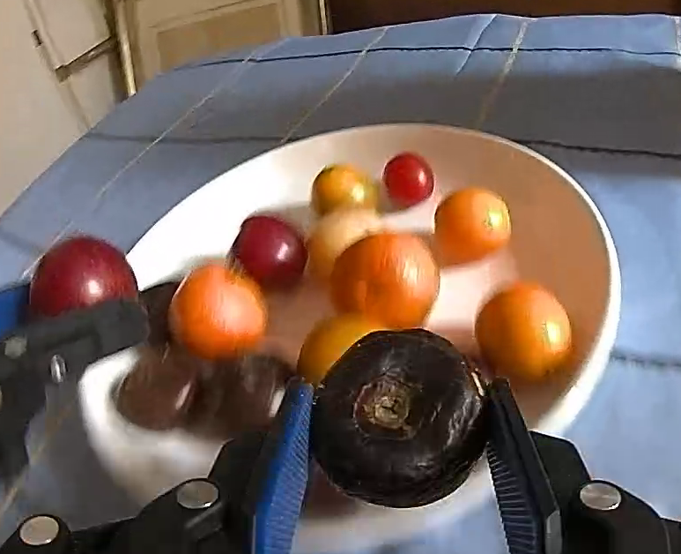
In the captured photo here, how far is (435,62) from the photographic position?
47.5 centimetres

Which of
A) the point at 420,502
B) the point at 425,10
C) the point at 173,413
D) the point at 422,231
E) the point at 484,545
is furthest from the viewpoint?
the point at 425,10

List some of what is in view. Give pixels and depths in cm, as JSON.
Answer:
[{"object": "red plum", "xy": [81, 273], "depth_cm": 16.0}]

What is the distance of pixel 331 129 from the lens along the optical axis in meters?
0.43

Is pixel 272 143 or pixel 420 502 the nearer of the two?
pixel 420 502

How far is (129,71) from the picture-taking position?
1377 mm

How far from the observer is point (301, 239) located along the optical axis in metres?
0.28

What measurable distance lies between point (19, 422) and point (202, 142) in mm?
403

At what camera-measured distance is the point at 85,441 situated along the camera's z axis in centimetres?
26.0

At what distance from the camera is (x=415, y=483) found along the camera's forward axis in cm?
10.9

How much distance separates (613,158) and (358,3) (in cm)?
95.8

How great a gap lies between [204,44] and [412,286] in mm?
1247

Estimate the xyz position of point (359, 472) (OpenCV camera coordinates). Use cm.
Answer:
(0.3, 4.2, 11.1)

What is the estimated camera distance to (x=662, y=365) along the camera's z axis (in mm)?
201

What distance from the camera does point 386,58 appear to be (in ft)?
1.67

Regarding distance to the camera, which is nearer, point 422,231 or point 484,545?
point 484,545

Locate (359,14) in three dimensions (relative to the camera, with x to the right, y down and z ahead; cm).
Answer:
(3.2, -58.2, 111.1)

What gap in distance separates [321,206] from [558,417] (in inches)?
6.86
